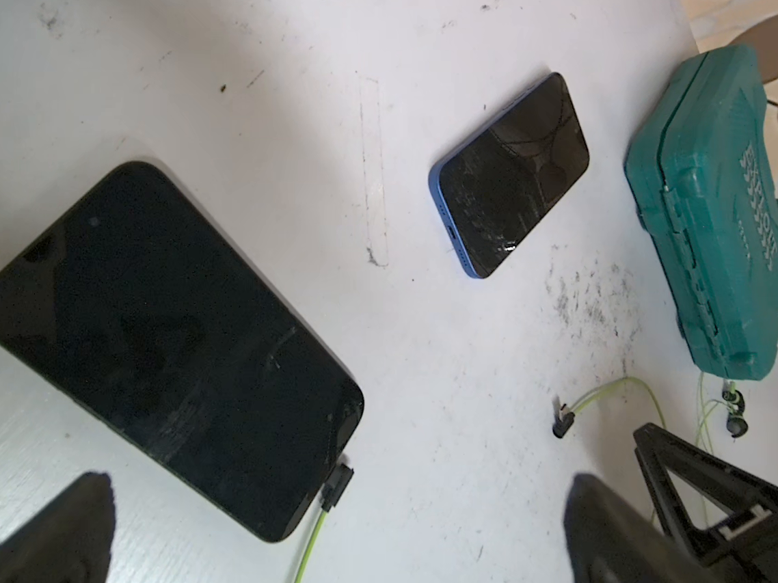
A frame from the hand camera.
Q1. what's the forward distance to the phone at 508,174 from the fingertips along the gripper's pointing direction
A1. Approx. 207 millimeters.

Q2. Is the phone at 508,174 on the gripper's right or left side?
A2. Going by the photo, right.

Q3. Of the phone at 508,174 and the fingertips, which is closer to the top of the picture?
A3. The phone at 508,174 is nearer the top of the picture than the fingertips.

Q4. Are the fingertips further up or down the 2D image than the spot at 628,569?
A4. The fingertips are further up in the 2D image.

